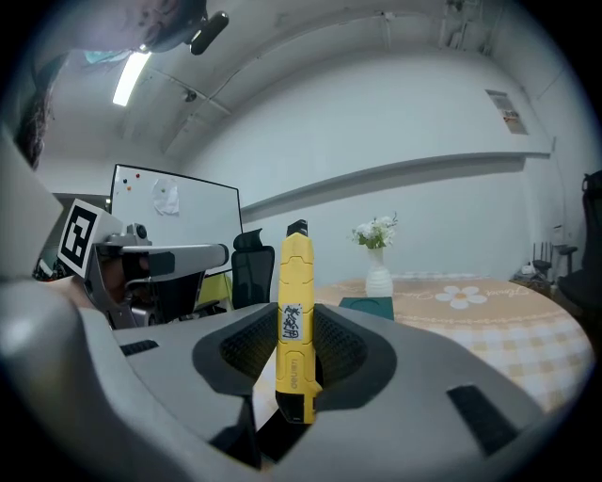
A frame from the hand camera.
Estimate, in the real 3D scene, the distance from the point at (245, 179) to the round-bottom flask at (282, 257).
Round-bottom flask not visible

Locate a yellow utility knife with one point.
(294, 315)

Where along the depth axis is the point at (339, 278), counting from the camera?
Approx. 1273 millimeters

